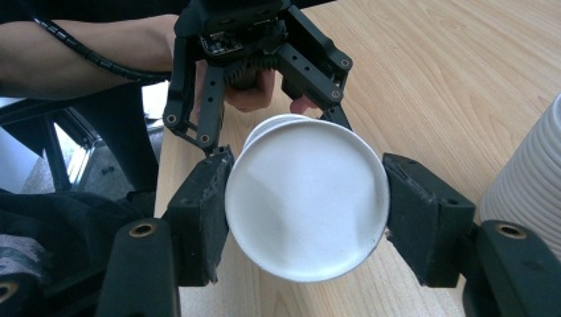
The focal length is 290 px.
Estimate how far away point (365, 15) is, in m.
0.442
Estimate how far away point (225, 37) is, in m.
0.170
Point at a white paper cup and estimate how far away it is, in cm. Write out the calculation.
Pixel: (308, 192)
Edges: (234, 164), (380, 237)
Span in the image = sqrt((380 - 234)^2 + (237 - 164)^2) = 163 px
Actual span ≈ 4.8 cm
Distance = focal length * actual span / span in the image = 290 * 4.8 / 163 = 8.5 cm
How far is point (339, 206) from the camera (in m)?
0.086
